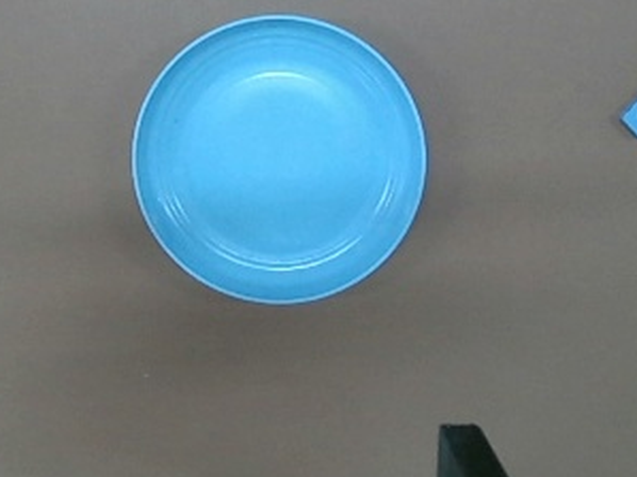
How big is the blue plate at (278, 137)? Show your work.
True span ≈ 19.6 cm
Edges: (133, 160), (425, 160)
Span in pixels = 425 − 133 = 292 px
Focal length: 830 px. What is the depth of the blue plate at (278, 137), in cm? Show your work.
Distance = focal length × true span ÷ span in pixels = 830 × 19.6 ÷ 292 = 55.7 cm
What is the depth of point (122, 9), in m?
0.569
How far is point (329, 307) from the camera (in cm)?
59.1
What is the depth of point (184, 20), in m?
0.568
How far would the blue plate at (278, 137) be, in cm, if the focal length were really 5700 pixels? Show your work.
Distance = focal length × true span ÷ span in pixels = 5700 × 19.6 ÷ 292 = 382.6 cm
